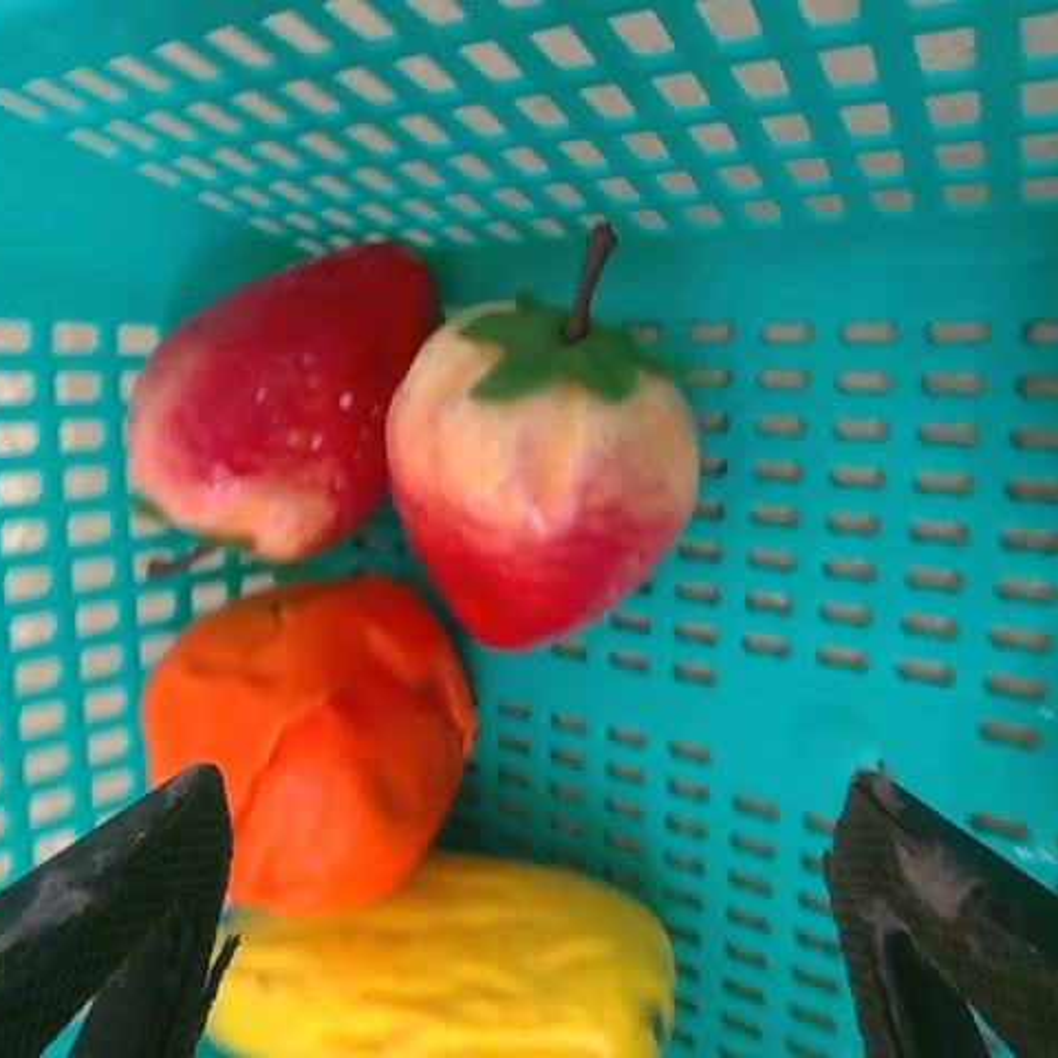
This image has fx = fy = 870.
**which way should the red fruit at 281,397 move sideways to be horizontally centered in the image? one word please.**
right

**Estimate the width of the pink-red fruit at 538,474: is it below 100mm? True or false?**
true

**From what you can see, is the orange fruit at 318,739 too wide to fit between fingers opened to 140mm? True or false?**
false

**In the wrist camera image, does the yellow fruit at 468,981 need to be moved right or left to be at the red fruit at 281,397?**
left

